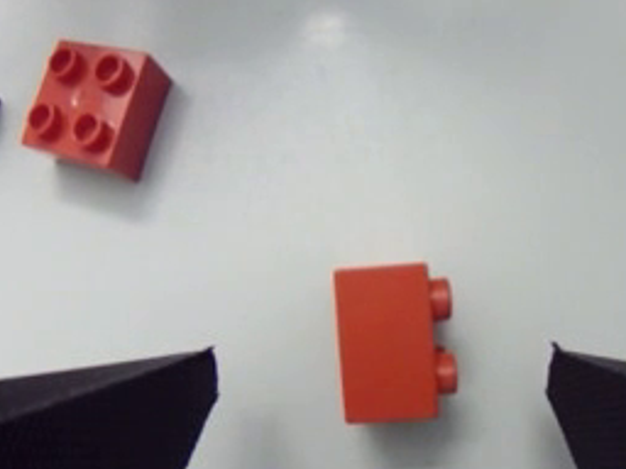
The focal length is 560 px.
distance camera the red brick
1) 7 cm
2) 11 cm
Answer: 2) 11 cm
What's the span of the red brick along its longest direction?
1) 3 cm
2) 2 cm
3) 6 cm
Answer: 1) 3 cm
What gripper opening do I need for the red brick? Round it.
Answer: 2 cm.
